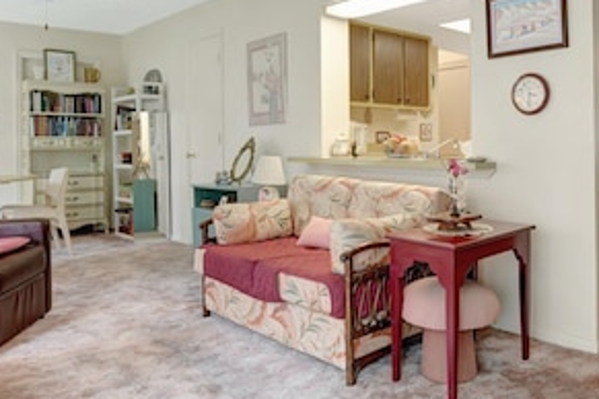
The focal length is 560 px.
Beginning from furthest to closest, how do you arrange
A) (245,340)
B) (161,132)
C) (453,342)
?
(161,132) > (245,340) > (453,342)

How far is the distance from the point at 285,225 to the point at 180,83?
305 cm

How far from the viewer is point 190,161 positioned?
6.27 metres

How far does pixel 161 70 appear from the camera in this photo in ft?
21.9

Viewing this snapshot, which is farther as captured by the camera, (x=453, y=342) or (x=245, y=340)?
(x=245, y=340)

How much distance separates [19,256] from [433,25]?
3666mm

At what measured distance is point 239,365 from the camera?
2981 mm

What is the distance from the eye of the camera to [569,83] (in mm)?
2659

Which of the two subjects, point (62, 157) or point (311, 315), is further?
point (62, 157)

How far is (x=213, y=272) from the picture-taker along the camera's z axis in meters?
3.63

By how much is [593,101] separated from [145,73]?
5635mm

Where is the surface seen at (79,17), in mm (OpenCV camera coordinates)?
(-2393, -2063, 6553)

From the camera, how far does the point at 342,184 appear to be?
383 centimetres

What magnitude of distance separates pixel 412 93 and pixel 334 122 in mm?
1137

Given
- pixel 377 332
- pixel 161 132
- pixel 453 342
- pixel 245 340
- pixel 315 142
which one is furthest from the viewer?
pixel 161 132

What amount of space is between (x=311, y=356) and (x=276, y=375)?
247 millimetres

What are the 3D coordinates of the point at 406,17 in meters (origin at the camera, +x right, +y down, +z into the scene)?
(0.92, -1.57, 4.57)

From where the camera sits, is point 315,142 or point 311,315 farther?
point 315,142

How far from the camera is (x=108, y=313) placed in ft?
13.1

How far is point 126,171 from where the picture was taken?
7215 millimetres

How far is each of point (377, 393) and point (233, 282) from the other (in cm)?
121

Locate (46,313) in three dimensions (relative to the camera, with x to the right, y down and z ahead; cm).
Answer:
(-156, 69, 402)

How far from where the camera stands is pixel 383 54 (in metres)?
4.76
